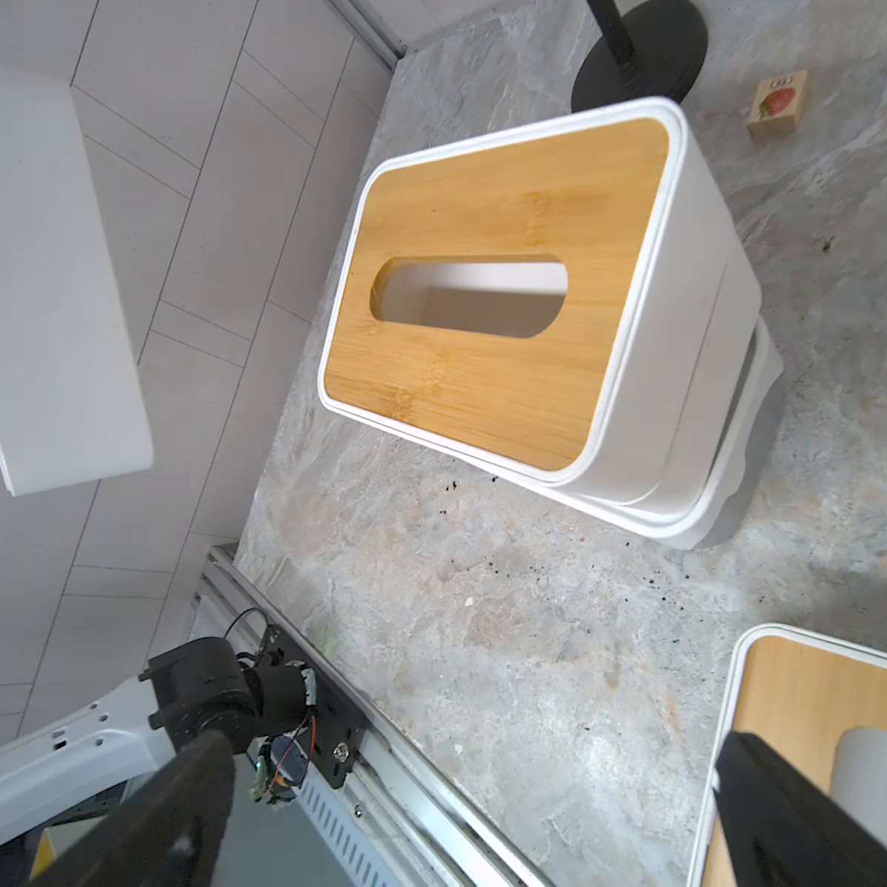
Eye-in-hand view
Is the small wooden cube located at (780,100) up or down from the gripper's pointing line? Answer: It's up.
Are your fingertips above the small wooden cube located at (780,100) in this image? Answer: No.
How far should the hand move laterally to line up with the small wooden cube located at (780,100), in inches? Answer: Approximately 8.2 in to the right.
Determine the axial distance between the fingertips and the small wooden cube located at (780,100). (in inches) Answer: The small wooden cube located at (780,100): 13.8 in.
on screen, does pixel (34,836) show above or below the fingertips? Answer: Pixel (34,836) appears below the fingertips in the photo.
